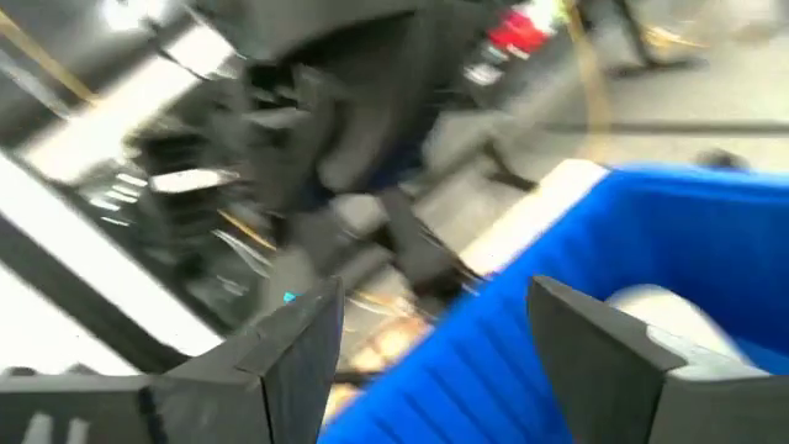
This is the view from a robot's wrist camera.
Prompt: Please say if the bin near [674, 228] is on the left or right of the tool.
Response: Right

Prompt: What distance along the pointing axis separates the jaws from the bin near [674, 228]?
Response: Roughly 25.9 centimetres

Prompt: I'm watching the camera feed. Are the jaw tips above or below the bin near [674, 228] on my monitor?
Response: Below

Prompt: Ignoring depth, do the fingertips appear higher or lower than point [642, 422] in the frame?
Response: Higher

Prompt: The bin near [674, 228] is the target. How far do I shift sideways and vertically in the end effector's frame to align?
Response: Right 25.2 centimetres / down 8.4 centimetres

